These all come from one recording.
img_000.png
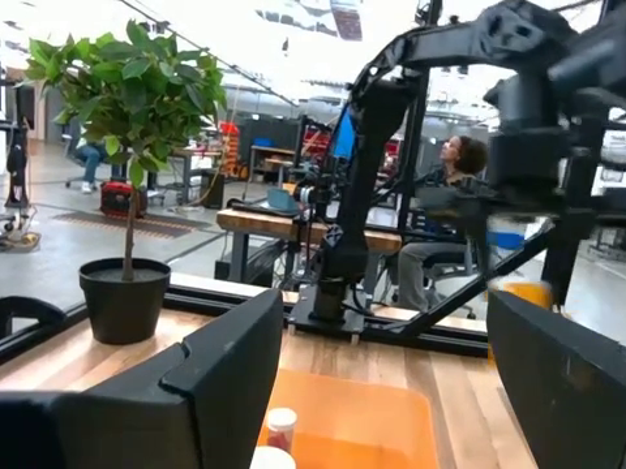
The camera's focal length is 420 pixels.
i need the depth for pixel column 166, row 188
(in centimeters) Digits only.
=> 585
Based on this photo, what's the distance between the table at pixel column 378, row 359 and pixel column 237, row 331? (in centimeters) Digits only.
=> 62
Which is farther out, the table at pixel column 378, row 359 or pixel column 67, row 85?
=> table at pixel column 378, row 359
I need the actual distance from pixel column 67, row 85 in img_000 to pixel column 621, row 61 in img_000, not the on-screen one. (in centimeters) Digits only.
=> 62
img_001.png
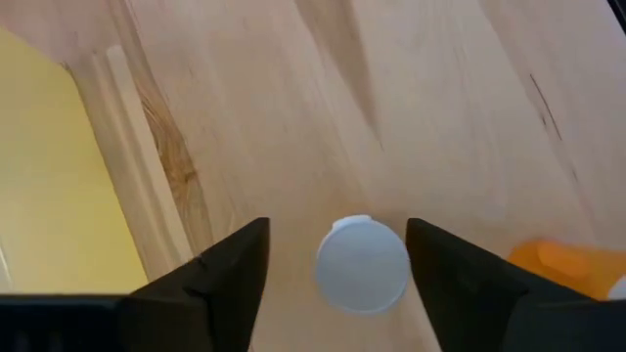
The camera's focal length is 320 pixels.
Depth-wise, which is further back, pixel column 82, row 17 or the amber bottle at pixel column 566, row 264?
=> pixel column 82, row 17
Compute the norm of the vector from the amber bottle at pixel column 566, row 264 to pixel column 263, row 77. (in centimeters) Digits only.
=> 17
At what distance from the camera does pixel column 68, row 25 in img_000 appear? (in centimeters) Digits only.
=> 483
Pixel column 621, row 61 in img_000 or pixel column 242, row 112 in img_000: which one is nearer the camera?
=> pixel column 621, row 61 in img_000
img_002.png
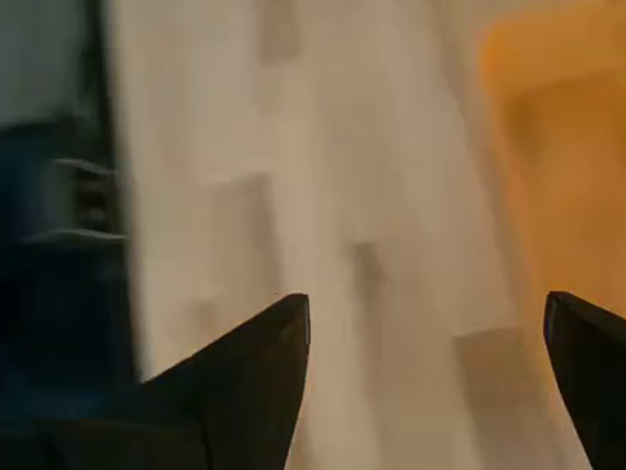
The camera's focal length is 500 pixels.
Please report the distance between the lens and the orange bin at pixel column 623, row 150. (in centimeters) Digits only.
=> 25
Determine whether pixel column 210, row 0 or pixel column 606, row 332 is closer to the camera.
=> pixel column 606, row 332
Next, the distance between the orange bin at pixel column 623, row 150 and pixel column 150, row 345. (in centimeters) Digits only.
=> 29
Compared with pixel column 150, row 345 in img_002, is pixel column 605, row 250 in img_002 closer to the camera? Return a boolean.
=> True
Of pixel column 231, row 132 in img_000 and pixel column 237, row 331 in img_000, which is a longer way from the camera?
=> pixel column 231, row 132 in img_000
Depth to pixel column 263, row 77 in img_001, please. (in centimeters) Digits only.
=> 17
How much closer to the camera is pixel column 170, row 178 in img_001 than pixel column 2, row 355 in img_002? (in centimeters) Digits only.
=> 17
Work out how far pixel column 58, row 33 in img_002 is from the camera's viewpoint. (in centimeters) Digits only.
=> 37
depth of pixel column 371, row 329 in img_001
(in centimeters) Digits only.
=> 15
